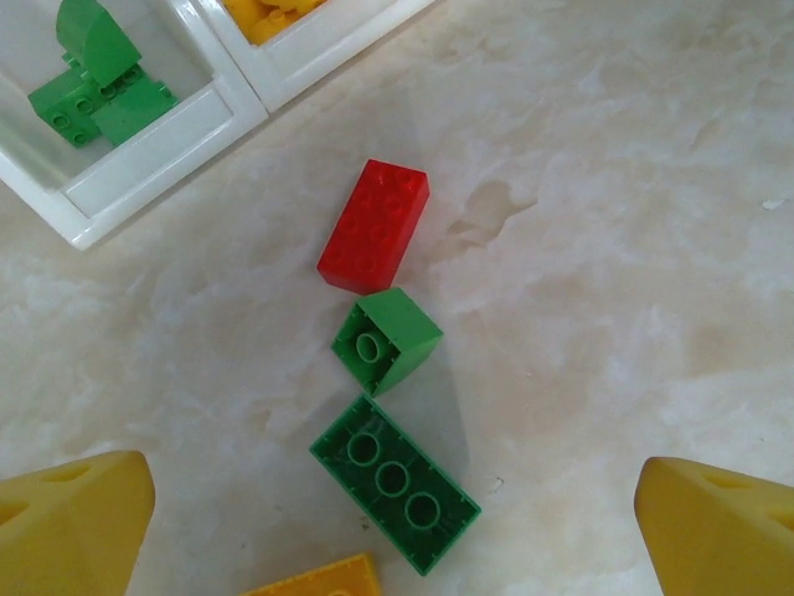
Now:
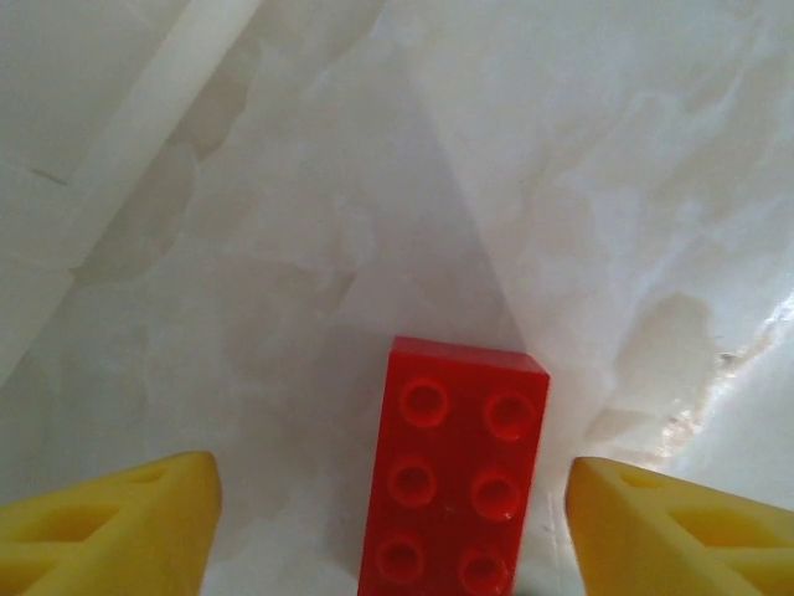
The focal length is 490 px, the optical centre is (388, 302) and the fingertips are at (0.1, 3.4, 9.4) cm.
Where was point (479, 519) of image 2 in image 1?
[384, 214]
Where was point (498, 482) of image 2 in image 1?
[396, 201]
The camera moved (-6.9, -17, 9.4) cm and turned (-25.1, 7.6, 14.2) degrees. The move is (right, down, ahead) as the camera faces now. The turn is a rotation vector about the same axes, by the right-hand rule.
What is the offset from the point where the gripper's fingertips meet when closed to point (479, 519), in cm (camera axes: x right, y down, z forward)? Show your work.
Same point in image 1: (384, 214)
Lens distortion: small
With the camera's turn undone = (384, 214) rotated by (25.1, -7.6, -14.2) degrees = (253, -32)
Parallax in y = -32 - 519 = -551 px
Pixels from centre = -32 - 302 = -334 px
Depth = (focal length · move down - pixels from centre · move ahead) / parallax = (490 · (-17) - (-334) · 9.4) / (-551) = (-8330 - (-3139.6)) / (-551) = -5190.4 / (-551) = 9.4 cm
Right of the camera = (x - centre x) · depth / focal length = (479 - 388) · 9.4 / 490 = 1.7 cm
Down from the camera = (y - centre y) · depth / focal length = (519 - 302) · 9.4 / 490 = 4.2 cm
Offset = (right, down, depth) - fingertips = (1.7, 4.2, 9.4) - (0.1, 3.4, 9.4) = (1.6, 0.8, 0.0) cm
Between the fingers? yes
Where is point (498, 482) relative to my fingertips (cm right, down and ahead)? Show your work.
Same point in image 1: (396, 201)
Lens distortion: small
With the camera's turn undone = (396, 201) rotated by (25.1, -7.6, -14.2) degrees = (263, -54)
Parallax in y = -54 - 482 = -536 px
Pixels from centre = -54 - 302 = -356 px
Depth = (focal length · move down - pixels from centre · move ahead) / parallax = (490 · (-17) - (-356) · 9.4) / (-536) = (-8330 - (-3346.4)) / (-536) = -4983.6 / (-536) = 9.3 cm
Right of the camera = (x - centre x) · depth / focal length = (498 - 388) · 9.3 / 490 = 2.1 cm
Down from the camera = (y - centre y) · depth / focal length = (482 - 302) · 9.3 / 490 = 3.4 cm
Offset = (right, down, depth) - fingertips = (2.1, 3.4, 9.3) - (0.1, 3.4, 9.4) = (2.0, 0.0, -0.1) cm
Between the fingers? maybe
